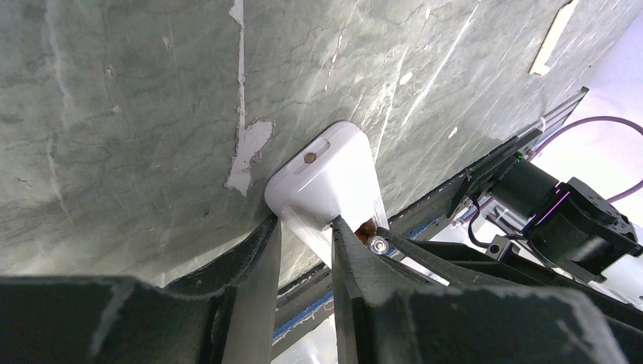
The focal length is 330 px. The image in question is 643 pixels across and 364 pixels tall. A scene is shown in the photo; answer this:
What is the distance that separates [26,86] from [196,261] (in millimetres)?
88

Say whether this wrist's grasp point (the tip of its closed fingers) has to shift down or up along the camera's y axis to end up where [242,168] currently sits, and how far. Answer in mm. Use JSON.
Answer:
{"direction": "up", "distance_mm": 23}

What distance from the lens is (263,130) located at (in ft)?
0.367

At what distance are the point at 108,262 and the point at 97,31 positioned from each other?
72 mm

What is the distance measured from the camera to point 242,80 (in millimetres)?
94

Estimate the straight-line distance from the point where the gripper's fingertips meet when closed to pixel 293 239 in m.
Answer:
0.035

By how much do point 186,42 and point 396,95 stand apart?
0.103 metres

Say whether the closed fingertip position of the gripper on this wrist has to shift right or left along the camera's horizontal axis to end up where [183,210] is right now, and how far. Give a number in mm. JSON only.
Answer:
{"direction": "left", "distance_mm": 41}

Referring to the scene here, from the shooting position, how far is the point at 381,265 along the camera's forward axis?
0.089 m

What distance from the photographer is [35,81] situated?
0.207ft

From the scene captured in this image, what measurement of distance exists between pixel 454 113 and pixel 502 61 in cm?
4.6

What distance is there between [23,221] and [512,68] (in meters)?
0.280

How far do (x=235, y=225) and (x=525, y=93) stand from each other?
0.300 meters

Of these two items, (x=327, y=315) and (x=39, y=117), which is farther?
(x=327, y=315)

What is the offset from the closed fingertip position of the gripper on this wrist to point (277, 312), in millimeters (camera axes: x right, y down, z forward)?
(-25, 74, 85)

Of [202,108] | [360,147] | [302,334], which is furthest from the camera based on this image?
[302,334]

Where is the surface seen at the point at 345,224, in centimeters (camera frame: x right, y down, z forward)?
(1.0, 1.6, 12.9)

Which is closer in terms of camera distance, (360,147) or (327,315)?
(360,147)

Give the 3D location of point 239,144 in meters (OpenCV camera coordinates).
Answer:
(-0.027, -0.013, 0.109)

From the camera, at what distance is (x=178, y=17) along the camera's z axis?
7.2cm

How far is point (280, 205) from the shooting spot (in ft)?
0.434

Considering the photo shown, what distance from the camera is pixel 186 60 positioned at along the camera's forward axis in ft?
0.262

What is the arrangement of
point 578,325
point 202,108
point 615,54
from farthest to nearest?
point 615,54
point 202,108
point 578,325

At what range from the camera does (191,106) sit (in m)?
0.089

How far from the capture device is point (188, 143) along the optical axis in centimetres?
9.5

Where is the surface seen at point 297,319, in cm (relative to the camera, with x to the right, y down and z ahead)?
(-1.9, 11.2, 26.9)

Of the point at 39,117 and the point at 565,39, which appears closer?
the point at 39,117
